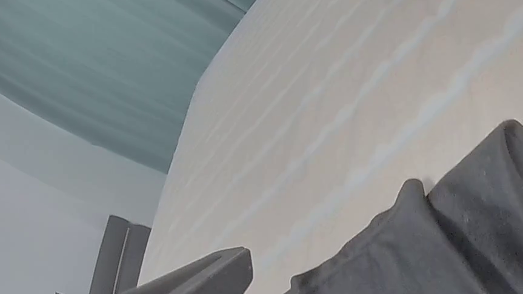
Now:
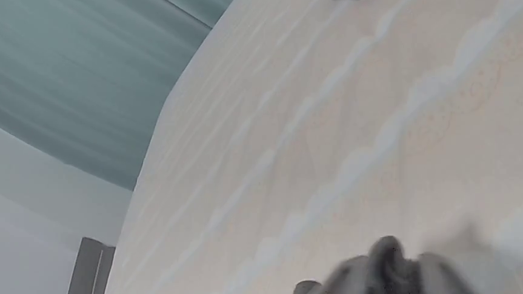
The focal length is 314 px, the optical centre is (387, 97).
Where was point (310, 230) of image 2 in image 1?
[399, 153]
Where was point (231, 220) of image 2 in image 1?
[315, 163]
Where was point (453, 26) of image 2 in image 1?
[501, 10]
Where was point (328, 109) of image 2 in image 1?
[404, 70]
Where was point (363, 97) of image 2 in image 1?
[435, 60]
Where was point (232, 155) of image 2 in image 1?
[306, 114]
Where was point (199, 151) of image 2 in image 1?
[261, 117]
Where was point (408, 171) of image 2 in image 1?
[475, 103]
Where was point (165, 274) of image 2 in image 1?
[234, 223]
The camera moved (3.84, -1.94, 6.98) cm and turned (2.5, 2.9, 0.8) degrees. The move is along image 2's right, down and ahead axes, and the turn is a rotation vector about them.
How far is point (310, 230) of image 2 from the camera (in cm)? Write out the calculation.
In image 1: (399, 153)
Lens distortion: too large to triangulate
Estimated depth ≈ 15.6 cm
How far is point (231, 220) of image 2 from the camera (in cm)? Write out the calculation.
In image 1: (315, 163)
Lens distortion: too large to triangulate
Estimated depth ≈ 22.4 cm
